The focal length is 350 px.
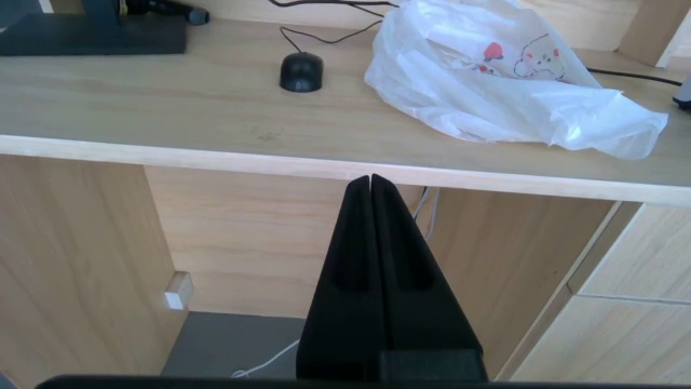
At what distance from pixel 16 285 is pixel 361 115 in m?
0.608

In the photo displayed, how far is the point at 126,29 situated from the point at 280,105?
0.339 m

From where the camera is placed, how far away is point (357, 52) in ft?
1.802

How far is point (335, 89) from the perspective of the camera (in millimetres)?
418

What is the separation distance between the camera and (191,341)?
1151 mm

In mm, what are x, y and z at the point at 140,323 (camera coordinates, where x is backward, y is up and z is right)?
(-928, -314, -521)

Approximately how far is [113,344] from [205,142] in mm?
764

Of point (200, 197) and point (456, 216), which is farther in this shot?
point (200, 197)

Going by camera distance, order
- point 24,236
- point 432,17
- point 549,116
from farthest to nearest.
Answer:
point 24,236 > point 432,17 > point 549,116

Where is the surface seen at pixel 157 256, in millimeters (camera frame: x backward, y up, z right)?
(-974, -145, -502)

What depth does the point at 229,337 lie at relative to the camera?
1164mm

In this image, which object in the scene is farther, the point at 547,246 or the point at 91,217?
the point at 91,217

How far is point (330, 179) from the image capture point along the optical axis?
0.858m

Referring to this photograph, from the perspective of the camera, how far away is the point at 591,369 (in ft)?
1.516

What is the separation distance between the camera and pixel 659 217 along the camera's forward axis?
315 mm

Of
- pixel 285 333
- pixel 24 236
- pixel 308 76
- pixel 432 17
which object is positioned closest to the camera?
pixel 308 76

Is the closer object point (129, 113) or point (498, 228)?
point (129, 113)

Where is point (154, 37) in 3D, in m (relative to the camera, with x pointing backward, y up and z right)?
(-0.514, 0.244, -0.270)

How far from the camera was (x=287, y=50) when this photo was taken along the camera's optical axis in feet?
1.780

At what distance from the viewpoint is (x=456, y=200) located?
0.727m

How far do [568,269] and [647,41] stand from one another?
52.2cm

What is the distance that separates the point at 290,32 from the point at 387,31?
29.6 centimetres

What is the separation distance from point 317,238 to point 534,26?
0.695 metres
